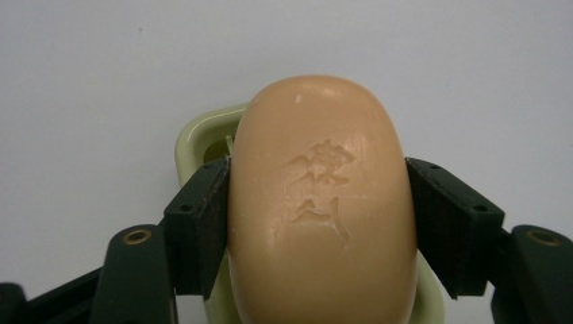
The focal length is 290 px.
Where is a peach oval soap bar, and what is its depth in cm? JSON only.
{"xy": [323, 228], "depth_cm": 7.3}
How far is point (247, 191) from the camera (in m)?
0.080
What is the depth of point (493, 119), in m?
0.184
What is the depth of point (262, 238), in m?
0.074
